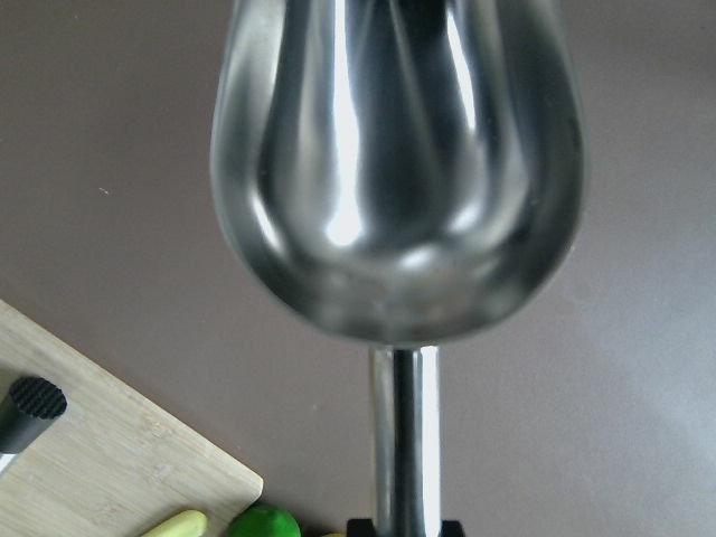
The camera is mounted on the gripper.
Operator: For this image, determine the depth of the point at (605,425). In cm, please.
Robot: 38.5 centimeters.
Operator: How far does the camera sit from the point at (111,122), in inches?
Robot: 11.3 inches.
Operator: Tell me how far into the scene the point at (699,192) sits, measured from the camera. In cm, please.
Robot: 34.1 centimeters.
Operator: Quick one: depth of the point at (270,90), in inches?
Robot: 5.4 inches.
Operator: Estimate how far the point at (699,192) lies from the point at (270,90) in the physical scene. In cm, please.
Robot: 32.2 centimeters.
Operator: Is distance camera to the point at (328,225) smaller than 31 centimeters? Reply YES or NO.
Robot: YES.
